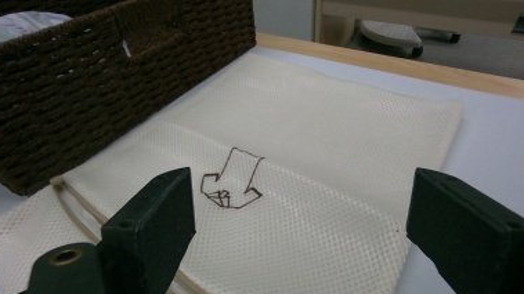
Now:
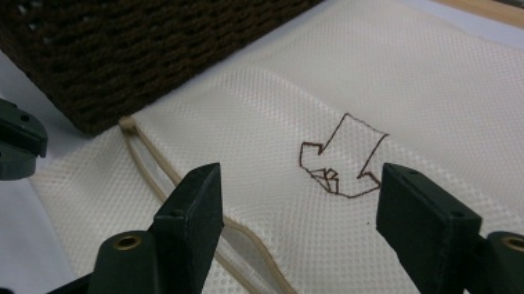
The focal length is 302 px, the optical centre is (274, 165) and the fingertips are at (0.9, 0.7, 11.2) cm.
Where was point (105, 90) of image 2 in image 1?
[37, 157]
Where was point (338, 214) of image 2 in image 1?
[228, 221]
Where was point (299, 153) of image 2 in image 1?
[200, 183]
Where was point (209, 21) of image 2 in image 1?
[124, 94]
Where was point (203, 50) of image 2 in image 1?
[123, 116]
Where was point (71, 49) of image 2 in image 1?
[3, 129]
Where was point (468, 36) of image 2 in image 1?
[330, 80]
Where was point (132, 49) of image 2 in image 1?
[57, 122]
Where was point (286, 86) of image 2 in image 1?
[190, 134]
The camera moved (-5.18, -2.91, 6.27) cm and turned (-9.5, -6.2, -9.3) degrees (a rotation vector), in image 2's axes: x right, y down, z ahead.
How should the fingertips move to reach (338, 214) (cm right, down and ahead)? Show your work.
Same point in image 1: (228, 221)
Lens distortion: small
With the camera's turn undone = (228, 221) rotated by (9.5, 6.2, 9.3) degrees = (257, 165)
Shift in x = 257 − 338 = -81 px
Pixels from centre = 257 − 274 = -17 px
Depth = (focal length × move right − pixels from centre × move ahead) ÷ shift = (302 × (-5.18) − (-17) × 6.27) ÷ (-81) = (-1564.36 − (-106.59)) ÷ (-81) = -1457.77 ÷ (-81) = 18.0 cm
Right of the camera = (x − centre x) × depth ÷ focal length = (338 − 274) × 18.0 ÷ 302 = 3.8 cm
Down from the camera = (y − centre y) × depth ÷ focal length = (214 − 165) × 18.0 ÷ 302 = 2.9 cm
Offset = (right, down, depth) − fingertips = (3.8, 2.9, 18.0) − (0.9, 0.7, 11.2) = (2.9, 2.2, 6.8) cm
If I closed now, would that point be between the fingertips? no
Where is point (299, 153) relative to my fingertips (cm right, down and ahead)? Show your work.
Same point in image 1: (200, 183)
Lens distortion: small
With the camera's turn undone = (200, 183) rotated by (9.5, 6.2, 9.3) degrees = (236, 124)
Shift in x = 236 − 299 = -63 px
Pixels from centre = 236 − 274 = -38 px
Depth = (focal length × move right − pixels from centre × move ahead) ÷ shift = (302 × (-5.18) − (-38) × 6.27) ÷ (-63) = (-1564.36 − (-238.26)) ÷ (-63) = -1326.1 ÷ (-63) = 21.0 cm
Right of the camera = (x − centre x) × depth ÷ focal length = (299 − 274) × 21.0 ÷ 302 = 1.7 cm
Down from the camera = (y − centre y) × depth ÷ focal length = (153 − 165) × 21.0 ÷ 302 = -0.8 cm
Offset = (right, down, depth) − fingertips = (1.7, -0.8, 21.0) − (0.9, 0.7, 11.2) = (0.8, -1.5, 9.8) cm
If I closed now, would that point be between the fingertips? no
